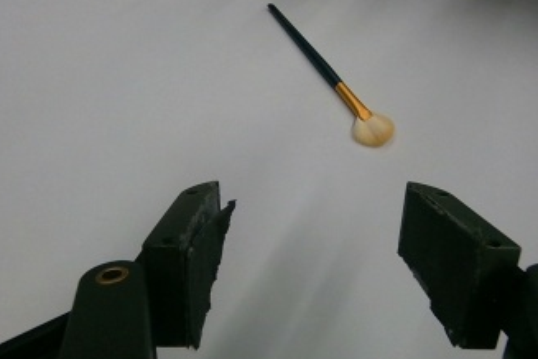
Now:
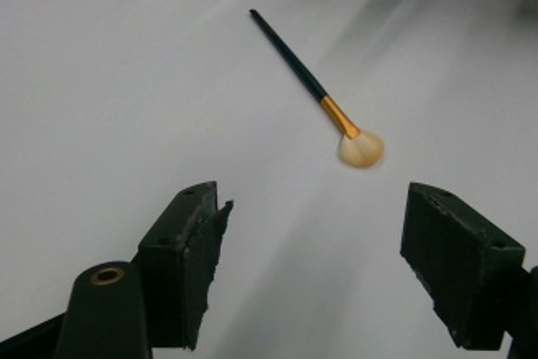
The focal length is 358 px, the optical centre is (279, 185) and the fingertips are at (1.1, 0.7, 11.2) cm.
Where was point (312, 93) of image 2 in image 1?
[327, 80]
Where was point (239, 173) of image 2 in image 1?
[246, 164]
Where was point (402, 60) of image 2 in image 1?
[410, 51]
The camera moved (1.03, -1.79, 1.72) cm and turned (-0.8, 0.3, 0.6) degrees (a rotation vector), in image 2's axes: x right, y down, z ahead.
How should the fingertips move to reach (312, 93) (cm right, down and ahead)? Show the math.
Same point in image 1: (327, 80)
Lens distortion: small
Without the rotation = (327, 80) rotated by (0.8, -0.3, -0.6) degrees = (324, 74)
Disparity in y = 74 - 93 = -19 px
Pixels from centre = 74 - 185 = -111 px
Depth = (focal length * move down - pixels from centre * move ahead) / disparity = (358 * (-1.79) - (-111) * 1.72) / (-19) = (-640.82 - (-190.92)) / (-19) = -449.9 / (-19) = 23.7 cm
Right of the camera = (x - centre x) * depth / focal length = (312 - 279) * 23.7 / 358 = 2.2 cm
Down from the camera = (y - centre y) * depth / focal length = (93 - 185) * 23.7 / 358 = -6.1 cm
Offset = (right, down, depth) - fingertips = (2.2, -6.1, 23.7) - (1.1, 0.7, 11.2) = (1.1, -6.8, 12.5) cm
If I closed now, would that point be between the fingertips? no
